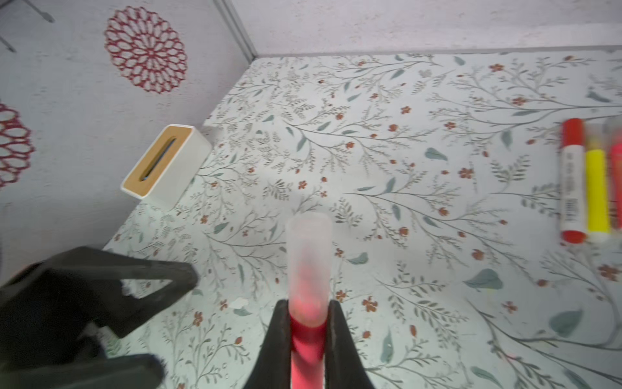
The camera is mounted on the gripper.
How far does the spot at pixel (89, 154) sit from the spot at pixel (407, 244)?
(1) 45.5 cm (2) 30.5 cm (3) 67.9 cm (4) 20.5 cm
(3)
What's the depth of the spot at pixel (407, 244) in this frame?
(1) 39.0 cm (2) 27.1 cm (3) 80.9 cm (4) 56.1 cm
(2)
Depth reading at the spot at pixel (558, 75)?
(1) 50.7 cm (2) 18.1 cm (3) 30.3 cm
(3)
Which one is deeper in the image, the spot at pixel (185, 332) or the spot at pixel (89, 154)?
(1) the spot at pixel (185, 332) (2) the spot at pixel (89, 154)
(2)
